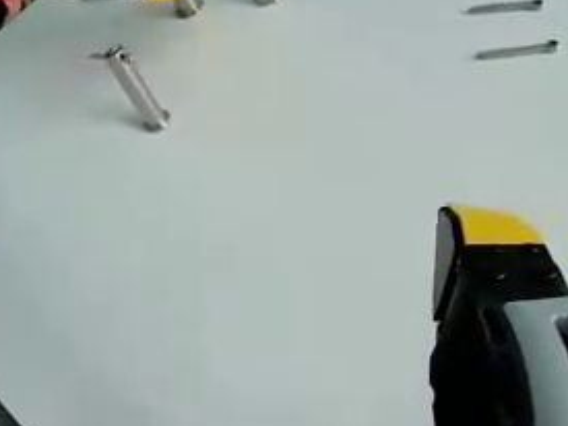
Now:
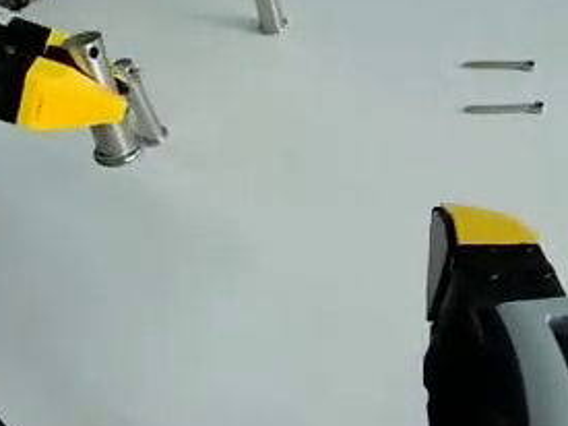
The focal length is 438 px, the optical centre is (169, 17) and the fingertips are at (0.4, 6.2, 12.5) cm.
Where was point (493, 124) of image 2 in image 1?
[504, 69]
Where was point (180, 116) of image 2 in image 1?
[180, 100]
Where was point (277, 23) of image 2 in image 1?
out of view
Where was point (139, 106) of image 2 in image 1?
[136, 92]
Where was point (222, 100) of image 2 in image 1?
[220, 76]
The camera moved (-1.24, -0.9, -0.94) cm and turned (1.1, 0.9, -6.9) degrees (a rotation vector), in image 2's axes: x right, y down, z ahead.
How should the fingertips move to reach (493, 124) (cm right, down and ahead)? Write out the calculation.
In image 1: (504, 69)
Lens distortion: too large to triangulate
Depth by eye ~ 19.4 cm
Right of the camera ~ 18.4 cm
Down from the camera ~ 6.0 cm
Offset = (right, down, depth) - fingertips = (18.4, 6.0, 19.4) - (0.4, 6.2, 12.5) = (18.0, -0.2, 6.9) cm
Is that point where the fingertips would close? no
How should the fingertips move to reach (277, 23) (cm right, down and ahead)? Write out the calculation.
In image 1: out of view, so can't triangulate
Depth by eye ~ 35.5 cm
Right of the camera = (x - centre x) * depth / focal length = (277 - 169) * 35.5 / 438 = 8.8 cm
Down from the camera = (y - centre y) * depth / focal length = (23 - 17) * 35.5 / 438 = 0.5 cm
Offset = (right, down, depth) - fingertips = (8.8, 0.5, 35.5) - (0.4, 6.2, 12.5) = (8.4, -5.7, 23.0) cm
Is that point where the fingertips would close? no
